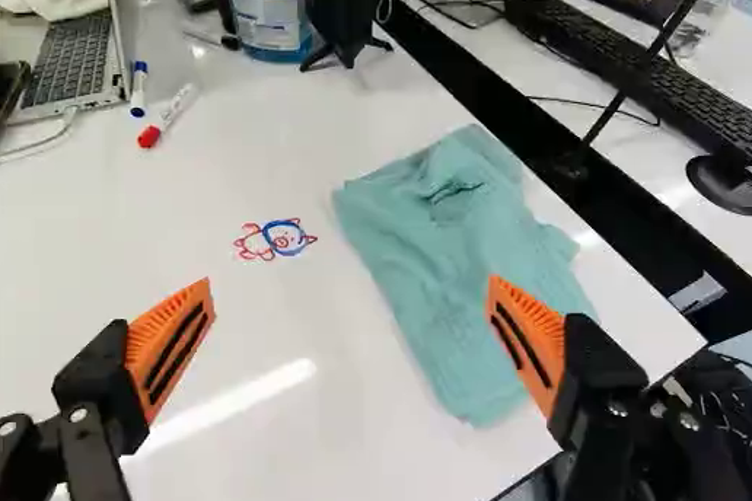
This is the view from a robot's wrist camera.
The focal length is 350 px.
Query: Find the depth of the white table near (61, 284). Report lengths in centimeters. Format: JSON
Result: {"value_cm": 32.2}
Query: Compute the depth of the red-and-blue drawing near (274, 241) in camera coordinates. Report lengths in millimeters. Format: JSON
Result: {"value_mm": 351}
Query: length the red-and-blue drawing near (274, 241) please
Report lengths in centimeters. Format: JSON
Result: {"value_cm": 8.1}
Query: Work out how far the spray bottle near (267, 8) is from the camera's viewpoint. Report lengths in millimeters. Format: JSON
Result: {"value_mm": 478}
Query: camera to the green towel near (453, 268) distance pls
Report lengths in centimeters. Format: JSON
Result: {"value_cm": 30.9}
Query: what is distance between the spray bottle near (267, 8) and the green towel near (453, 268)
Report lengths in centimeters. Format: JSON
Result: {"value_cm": 42.4}
